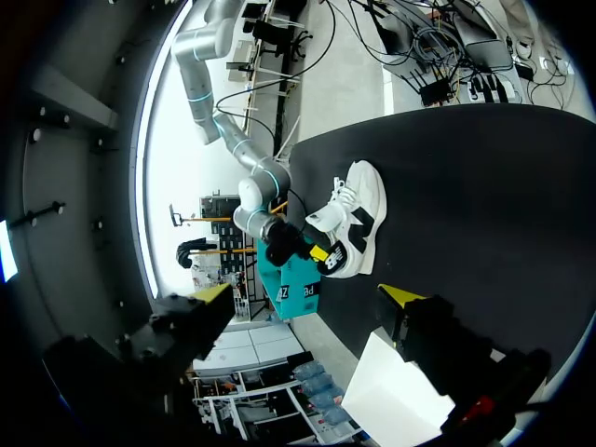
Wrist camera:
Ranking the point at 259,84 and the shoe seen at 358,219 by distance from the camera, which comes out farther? point at 259,84
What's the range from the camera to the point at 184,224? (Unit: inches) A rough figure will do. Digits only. 96
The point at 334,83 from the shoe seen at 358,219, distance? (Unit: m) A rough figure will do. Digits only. 2.08
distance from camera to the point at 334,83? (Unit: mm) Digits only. 1830
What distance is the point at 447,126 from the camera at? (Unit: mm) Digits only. 260
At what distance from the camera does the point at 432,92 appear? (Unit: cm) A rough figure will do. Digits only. 74
